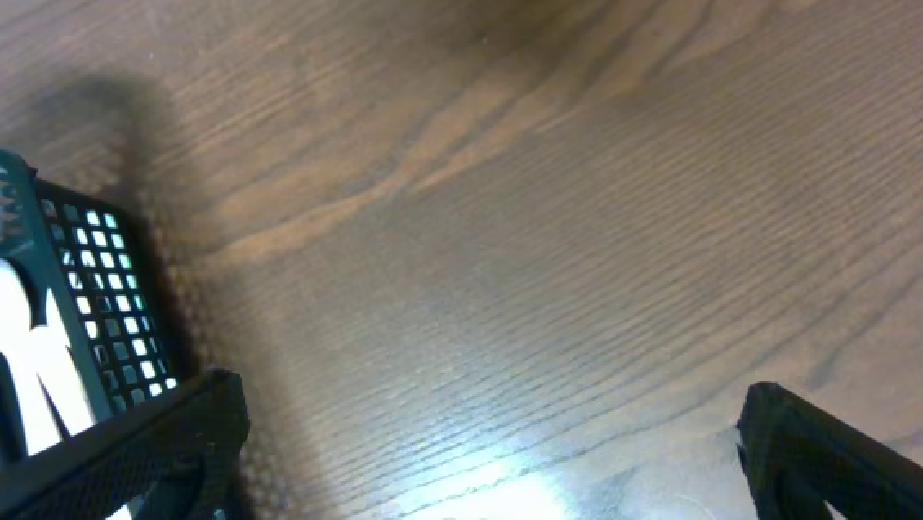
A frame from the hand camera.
**Determine the axial distance between the fingertips and the white utensil at (x=0, y=313).**
17.9 cm.

**If I wanted my jaws lined up with the white utensil at (x=0, y=313), how far would I slide sideways?**
Maybe 28.1 cm to the left.

